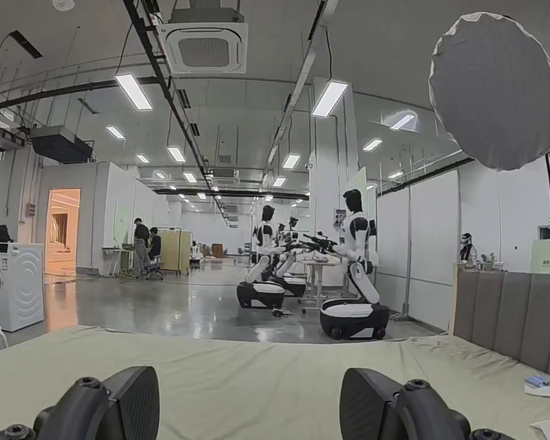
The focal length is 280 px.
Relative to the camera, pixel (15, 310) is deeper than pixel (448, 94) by 0.38 m.
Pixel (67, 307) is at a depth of 3.08 m.
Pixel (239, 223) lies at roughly 8.62 m from the camera.
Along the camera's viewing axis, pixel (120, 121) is 7.90 m out.
